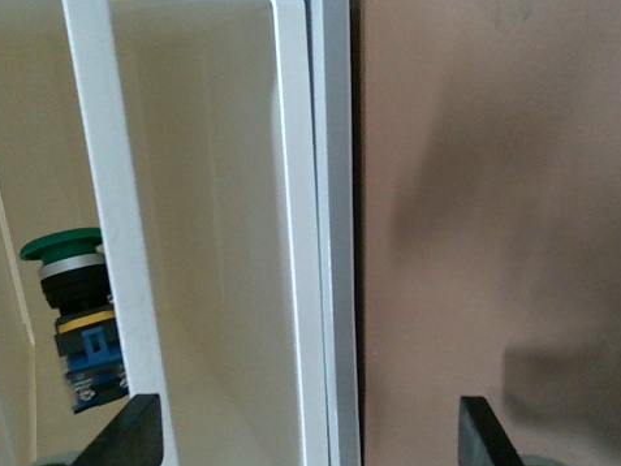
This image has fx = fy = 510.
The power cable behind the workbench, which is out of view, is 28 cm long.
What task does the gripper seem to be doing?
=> Possibly picking a part from a bin
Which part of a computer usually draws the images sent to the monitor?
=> The graphics processor (GPU)
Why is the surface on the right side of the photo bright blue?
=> The surface on the right isn't blue; it's brownish.
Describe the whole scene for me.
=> On the left is a cream or white container with raised dividers, and a part with a green cap, a black body and blue and yellow sections lies in one compartment. On the right is a plain brownish surface with soft shadows. Two dark gripper fingers show at the bottom edge.
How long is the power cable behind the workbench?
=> The power cable is 28 cm long.
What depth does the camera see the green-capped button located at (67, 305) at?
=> The z-distance from the camera to the green-capped button located at (67, 305) is 21.8 cm.
